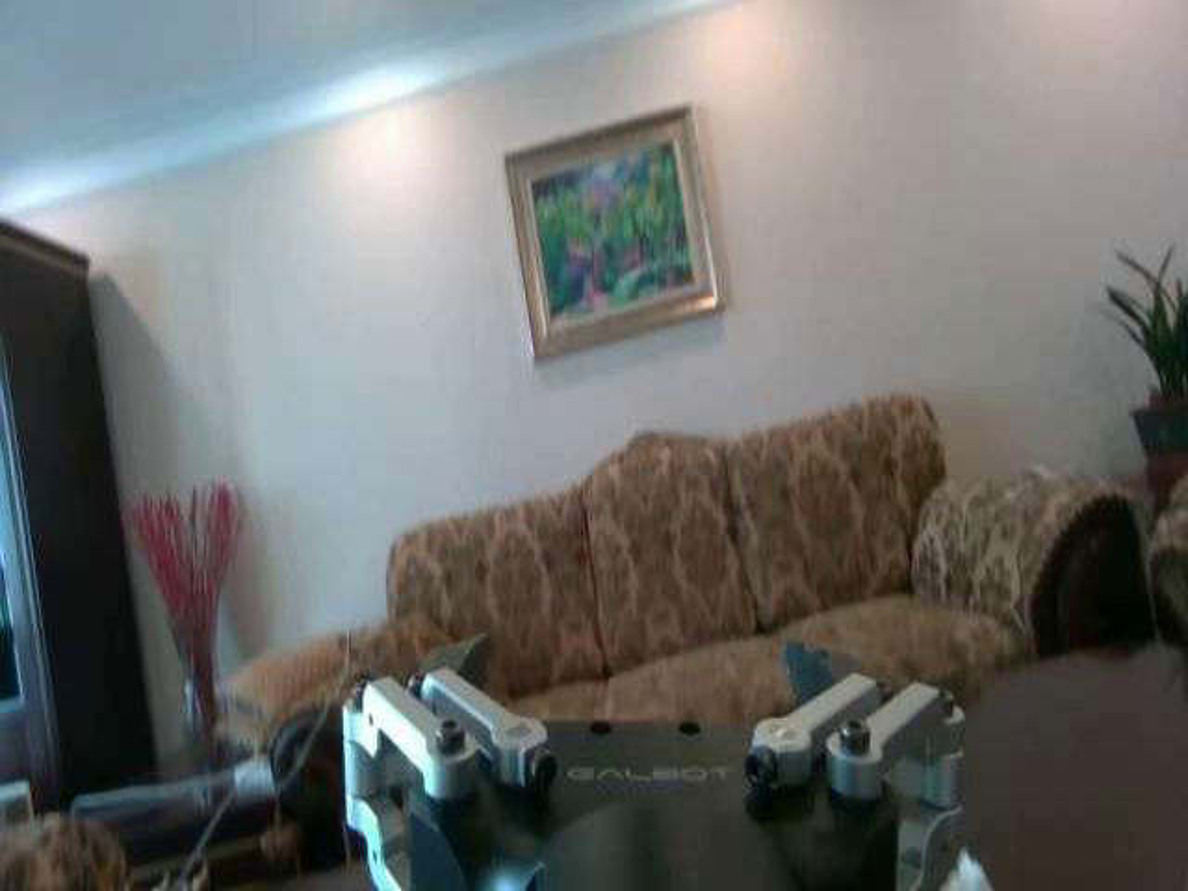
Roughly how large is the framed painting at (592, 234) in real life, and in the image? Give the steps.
Real size ≈ 79.3 cm
Endpoints: (519, 248), (709, 214)
Apparent size = √((709 − 519)² + (248 − 214)²) = 193 px
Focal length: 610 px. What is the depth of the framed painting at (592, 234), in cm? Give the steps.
Depth = focal length × real size / apparent size = 610 × 79.3 / 193 = 250.6 cm
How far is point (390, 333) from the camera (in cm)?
252.7
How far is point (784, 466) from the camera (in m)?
2.146
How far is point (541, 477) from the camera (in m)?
2.484
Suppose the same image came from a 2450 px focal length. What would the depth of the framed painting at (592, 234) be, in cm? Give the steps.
Depth = focal length × real size / apparent size = 2450 × 79.3 / 193 = 1006.7 cm
